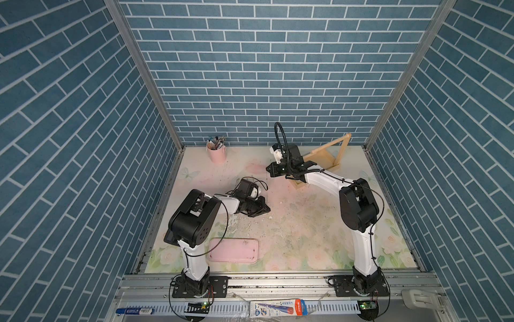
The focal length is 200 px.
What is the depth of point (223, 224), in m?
0.914
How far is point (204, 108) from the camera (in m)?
1.062
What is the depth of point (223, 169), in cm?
112.1
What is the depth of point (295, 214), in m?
0.948
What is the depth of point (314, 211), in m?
0.963
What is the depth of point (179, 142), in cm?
121.6
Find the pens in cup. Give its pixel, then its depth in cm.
(217, 142), 102.3 cm
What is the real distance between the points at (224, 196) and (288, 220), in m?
0.397
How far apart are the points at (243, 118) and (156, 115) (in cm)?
44.8
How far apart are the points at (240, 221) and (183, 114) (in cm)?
66.1
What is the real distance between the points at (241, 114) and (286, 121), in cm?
25.8
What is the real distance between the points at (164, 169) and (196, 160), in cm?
17.7
